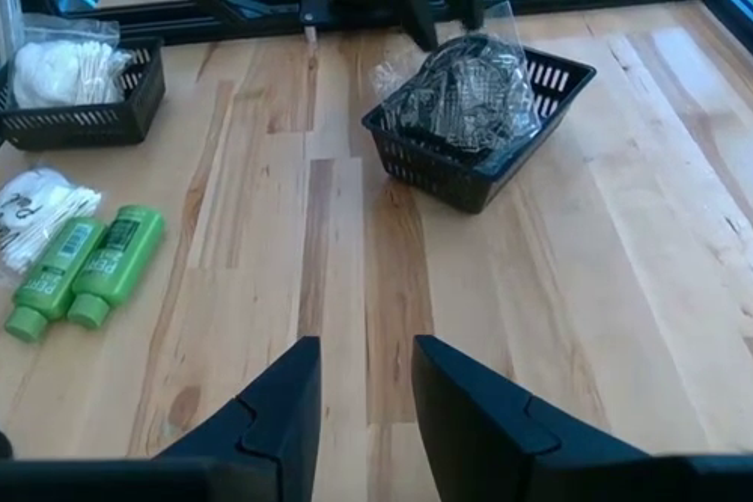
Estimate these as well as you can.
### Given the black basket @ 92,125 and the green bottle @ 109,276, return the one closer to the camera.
green bottle

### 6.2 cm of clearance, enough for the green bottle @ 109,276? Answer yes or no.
yes

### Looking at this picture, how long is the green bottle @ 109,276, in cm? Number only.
9.8

